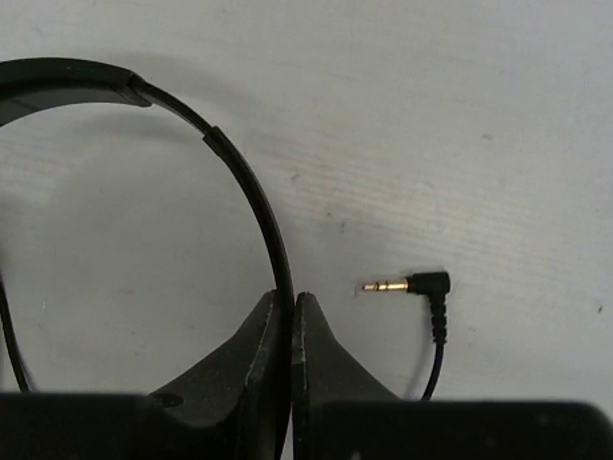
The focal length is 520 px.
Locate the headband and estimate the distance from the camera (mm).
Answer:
(219, 142), 141 mm

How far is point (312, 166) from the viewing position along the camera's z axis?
0.581 ft

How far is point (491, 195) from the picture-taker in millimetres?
174

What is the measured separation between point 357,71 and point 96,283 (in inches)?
4.51

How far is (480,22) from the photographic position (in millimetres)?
176

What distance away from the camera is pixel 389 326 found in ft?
0.572

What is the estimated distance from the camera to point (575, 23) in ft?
0.574

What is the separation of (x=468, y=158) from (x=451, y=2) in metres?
0.053

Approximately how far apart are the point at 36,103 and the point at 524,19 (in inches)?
6.07

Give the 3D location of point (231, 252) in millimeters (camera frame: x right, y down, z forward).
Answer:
(-25, 8, 177)

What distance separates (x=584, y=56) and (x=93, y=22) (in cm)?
16.7

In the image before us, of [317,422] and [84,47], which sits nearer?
[317,422]

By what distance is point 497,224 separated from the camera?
0.174m

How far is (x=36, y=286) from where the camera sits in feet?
0.589

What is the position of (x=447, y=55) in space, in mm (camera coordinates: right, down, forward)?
(47, -59, 176)

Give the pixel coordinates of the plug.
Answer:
(412,284)

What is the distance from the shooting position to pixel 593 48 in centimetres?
17.4

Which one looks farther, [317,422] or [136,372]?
[136,372]
